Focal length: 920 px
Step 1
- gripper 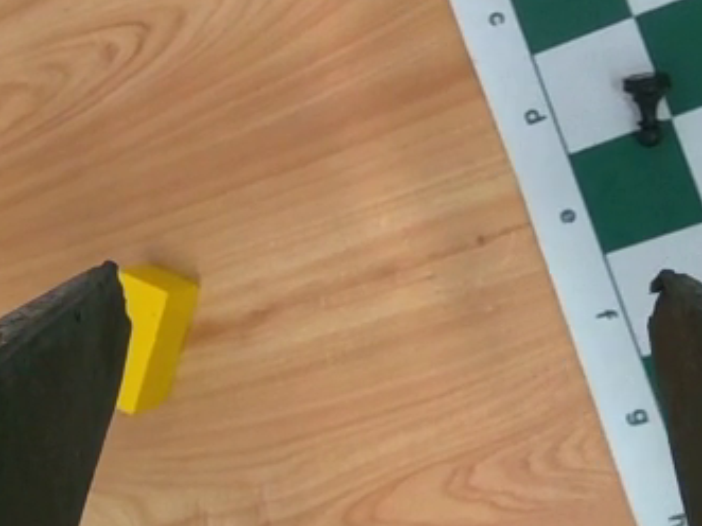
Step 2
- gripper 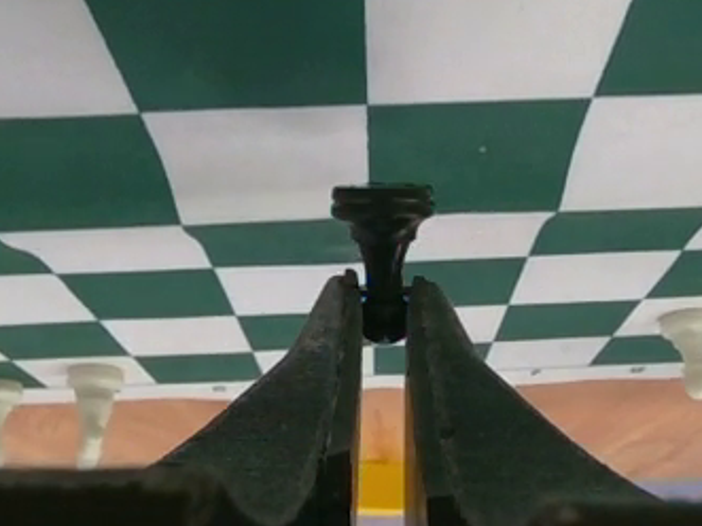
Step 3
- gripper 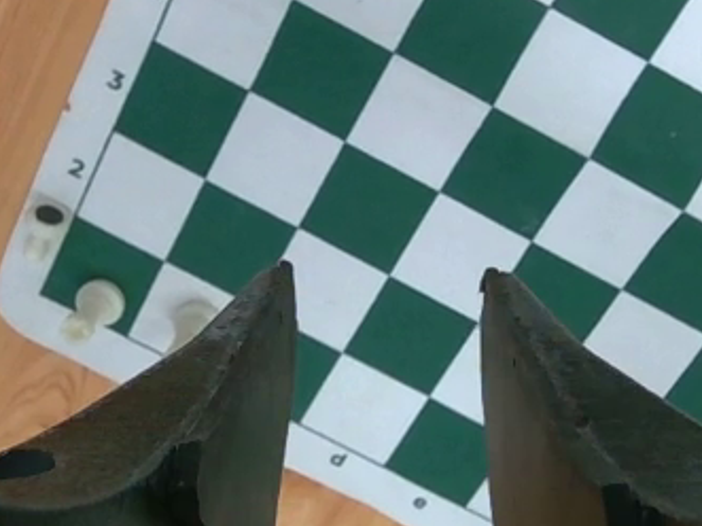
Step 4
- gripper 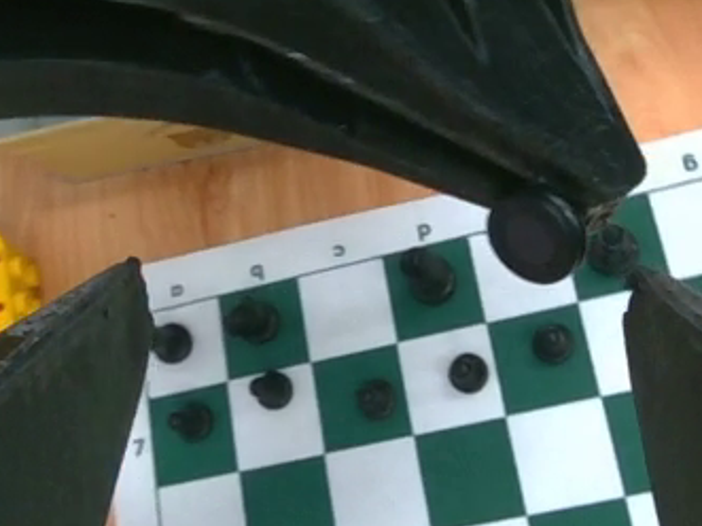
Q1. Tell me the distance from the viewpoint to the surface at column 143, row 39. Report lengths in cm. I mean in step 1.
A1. 36.4

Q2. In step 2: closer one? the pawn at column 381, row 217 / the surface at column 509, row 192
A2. pawn at column 381, row 217

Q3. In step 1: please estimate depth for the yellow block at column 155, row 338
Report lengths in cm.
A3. 34.9

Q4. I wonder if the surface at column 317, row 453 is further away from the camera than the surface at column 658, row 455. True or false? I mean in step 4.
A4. True

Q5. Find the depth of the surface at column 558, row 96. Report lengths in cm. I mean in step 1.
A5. 31.2

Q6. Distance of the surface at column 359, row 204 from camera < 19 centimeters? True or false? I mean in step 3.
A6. False

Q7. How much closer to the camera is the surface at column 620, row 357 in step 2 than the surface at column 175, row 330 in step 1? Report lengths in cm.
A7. 4.9

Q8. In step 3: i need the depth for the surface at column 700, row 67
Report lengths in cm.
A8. 28.8

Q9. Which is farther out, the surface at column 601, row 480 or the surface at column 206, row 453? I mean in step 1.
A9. surface at column 206, row 453

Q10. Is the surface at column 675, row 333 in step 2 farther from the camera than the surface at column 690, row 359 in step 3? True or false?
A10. False

